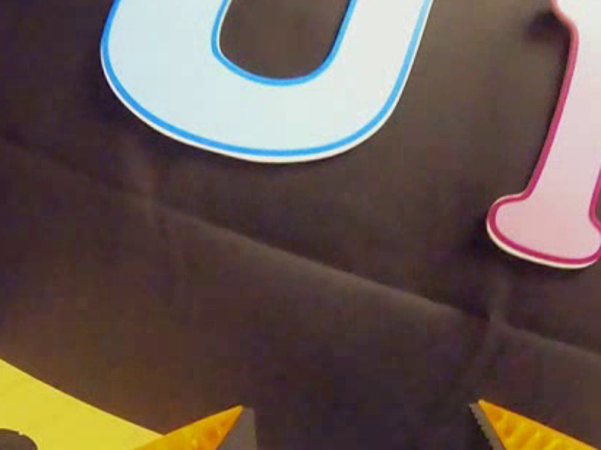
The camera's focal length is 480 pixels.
In this picture, how far from the camera is the point at (534, 24)?
Somewhere near 30.9 centimeters.

The point at (320, 427): less than 20 centimeters from camera? Write 1 for yes and 0 for no.
0

How far do you reckon the point at (320, 427) is from the point at (531, 316)?
Estimated: 20.8 centimeters.

How far into the scene is the point at (531, 316), counting from the camera?
I'd say 33.6 centimeters.

Is the gap between the camera and the point at (152, 174) smaller than 20 centimeters? Write 1 for yes and 0 for no.
0

Find the depth of the point at (89, 54).
35.5 centimeters or so.

What distance separates the point at (597, 165) from the camera?
It's 31.0 centimeters away.

What's the camera's distance to the point at (350, 304)?
It's roughly 35.4 centimeters from the lens.

